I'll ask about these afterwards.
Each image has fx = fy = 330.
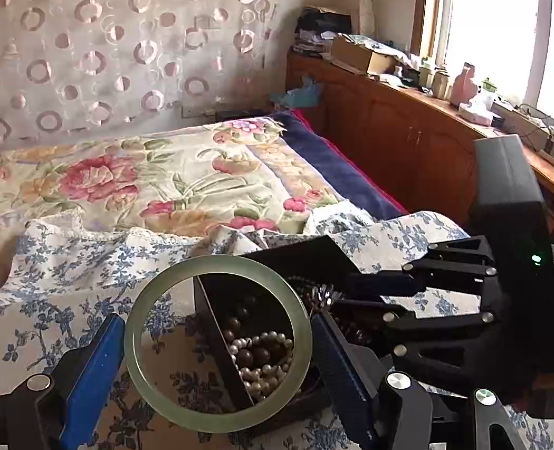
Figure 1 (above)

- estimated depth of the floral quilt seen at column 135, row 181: 95.5 cm.
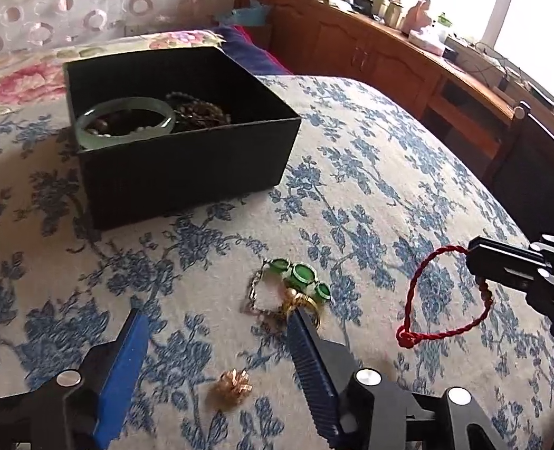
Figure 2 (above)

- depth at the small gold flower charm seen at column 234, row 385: 12.9 cm.
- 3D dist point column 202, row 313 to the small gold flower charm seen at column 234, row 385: 4.1 cm.
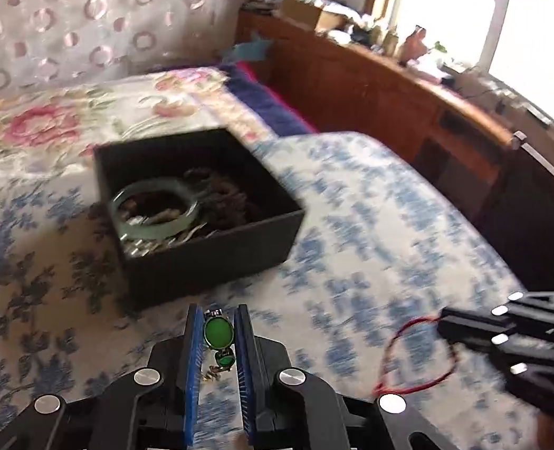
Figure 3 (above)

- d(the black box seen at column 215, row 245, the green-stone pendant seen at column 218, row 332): 9.0 cm.
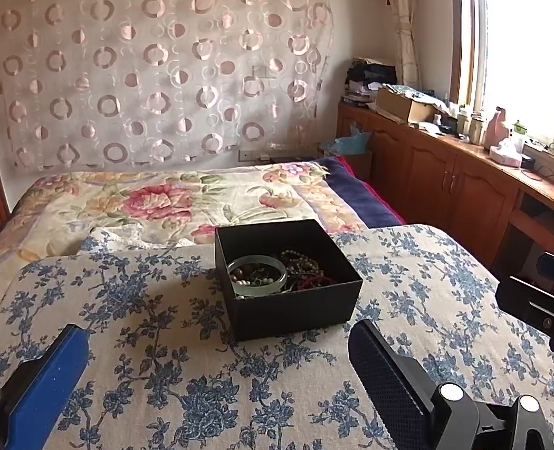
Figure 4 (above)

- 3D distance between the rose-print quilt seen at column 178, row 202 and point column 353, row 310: 98.1 cm.
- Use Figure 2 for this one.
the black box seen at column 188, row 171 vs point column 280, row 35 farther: Point column 280, row 35.
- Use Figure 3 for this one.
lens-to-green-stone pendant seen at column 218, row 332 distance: 11.2 cm.
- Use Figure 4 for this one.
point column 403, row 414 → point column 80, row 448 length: 24.1 cm.
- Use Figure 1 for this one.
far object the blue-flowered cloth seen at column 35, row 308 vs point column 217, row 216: Point column 217, row 216.
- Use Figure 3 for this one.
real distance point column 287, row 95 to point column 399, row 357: 183.1 cm.
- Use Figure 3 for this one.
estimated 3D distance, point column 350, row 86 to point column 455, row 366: 150.3 cm.
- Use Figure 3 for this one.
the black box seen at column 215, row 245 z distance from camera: 19.6 cm.
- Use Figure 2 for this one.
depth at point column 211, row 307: 15.7 cm.
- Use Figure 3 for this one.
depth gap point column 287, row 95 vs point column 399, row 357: 161.2 cm.
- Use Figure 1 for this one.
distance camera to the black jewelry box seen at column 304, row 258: 30.0 cm.
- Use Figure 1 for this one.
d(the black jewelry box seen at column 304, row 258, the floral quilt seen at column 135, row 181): 82.4 cm.
